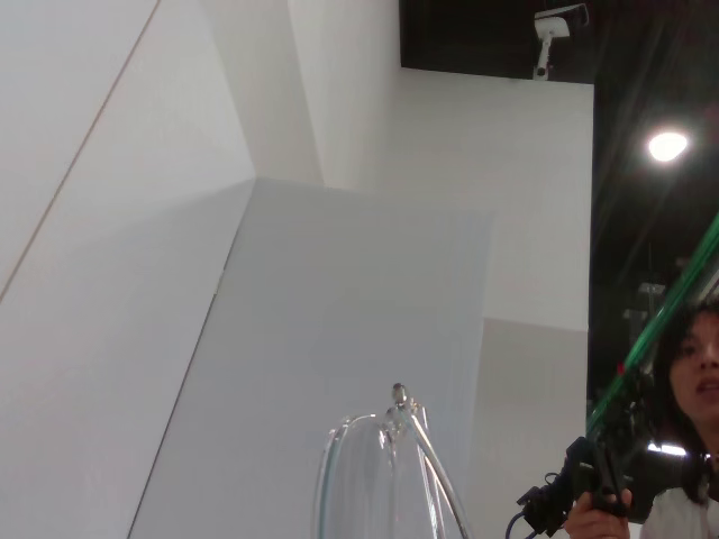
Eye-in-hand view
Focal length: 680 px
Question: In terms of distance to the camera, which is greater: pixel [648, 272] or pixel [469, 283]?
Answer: pixel [648, 272]

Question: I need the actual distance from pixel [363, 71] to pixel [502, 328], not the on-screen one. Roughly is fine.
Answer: approx. 3 feet

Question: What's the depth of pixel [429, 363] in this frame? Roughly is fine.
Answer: approx. 3 feet

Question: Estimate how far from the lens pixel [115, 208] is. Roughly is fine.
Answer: approx. 2 feet

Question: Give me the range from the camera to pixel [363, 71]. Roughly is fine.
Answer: approx. 7 feet

